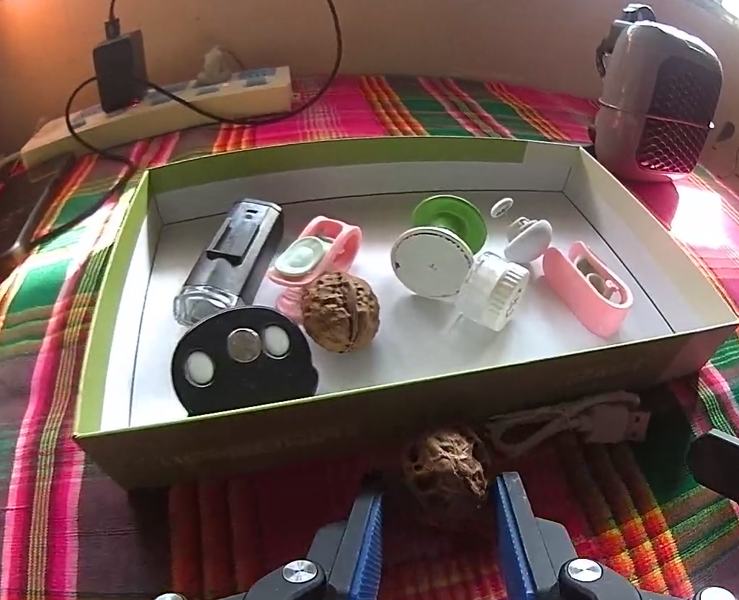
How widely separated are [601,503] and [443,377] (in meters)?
0.07

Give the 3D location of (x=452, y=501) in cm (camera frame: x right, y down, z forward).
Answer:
(2.1, 5.2, 10.5)

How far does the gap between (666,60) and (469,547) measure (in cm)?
31.7

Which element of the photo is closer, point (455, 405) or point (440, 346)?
point (455, 405)

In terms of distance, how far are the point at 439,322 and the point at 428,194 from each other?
94mm

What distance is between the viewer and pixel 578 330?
174 mm

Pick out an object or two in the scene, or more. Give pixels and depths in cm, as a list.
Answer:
- black lighter-like case (230, 262): 16.3 cm
- black disc (245, 363): 13.2 cm
- pink clip (587, 291): 17.0 cm

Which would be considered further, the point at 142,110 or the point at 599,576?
the point at 142,110

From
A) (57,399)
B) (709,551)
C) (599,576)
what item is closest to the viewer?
(599,576)

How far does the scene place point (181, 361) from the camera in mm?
128

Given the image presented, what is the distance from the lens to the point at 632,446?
0.439 ft

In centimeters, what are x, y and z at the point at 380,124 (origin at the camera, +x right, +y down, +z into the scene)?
(0.5, -13.8, 33.0)

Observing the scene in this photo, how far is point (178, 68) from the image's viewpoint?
400mm

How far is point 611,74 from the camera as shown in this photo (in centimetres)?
25.7

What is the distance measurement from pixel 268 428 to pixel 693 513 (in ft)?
0.48

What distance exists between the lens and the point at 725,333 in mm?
139

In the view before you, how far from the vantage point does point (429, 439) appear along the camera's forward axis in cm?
11.3

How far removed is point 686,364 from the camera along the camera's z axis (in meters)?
0.15
